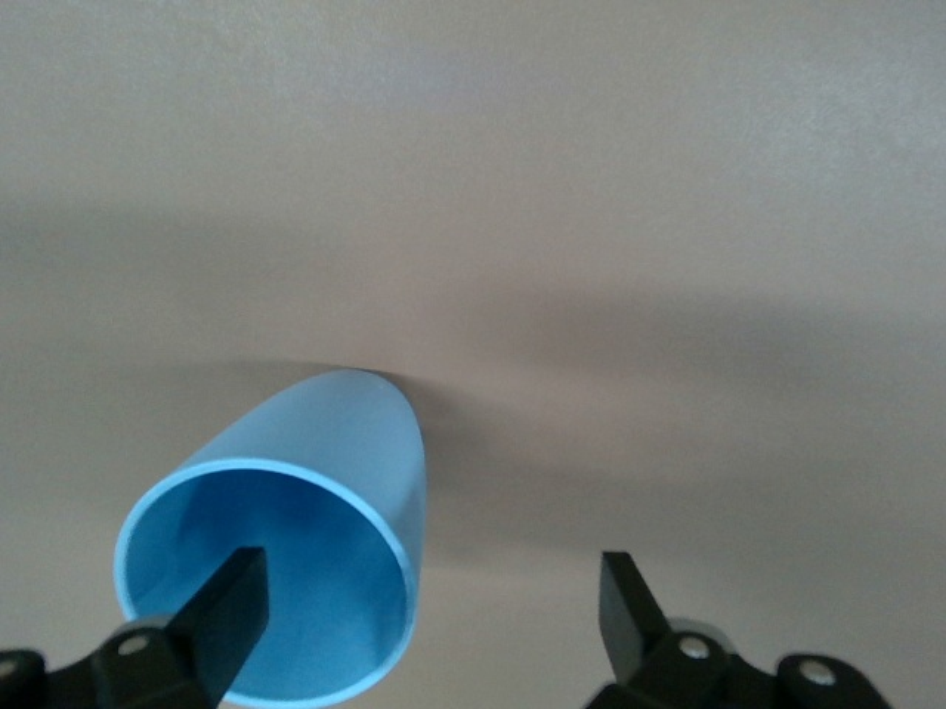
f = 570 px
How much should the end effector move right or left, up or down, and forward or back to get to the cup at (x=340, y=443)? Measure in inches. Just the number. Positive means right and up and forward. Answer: -1.0, +1.4, -0.1
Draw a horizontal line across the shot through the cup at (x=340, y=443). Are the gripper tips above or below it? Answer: below
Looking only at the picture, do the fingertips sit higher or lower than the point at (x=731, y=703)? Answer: higher
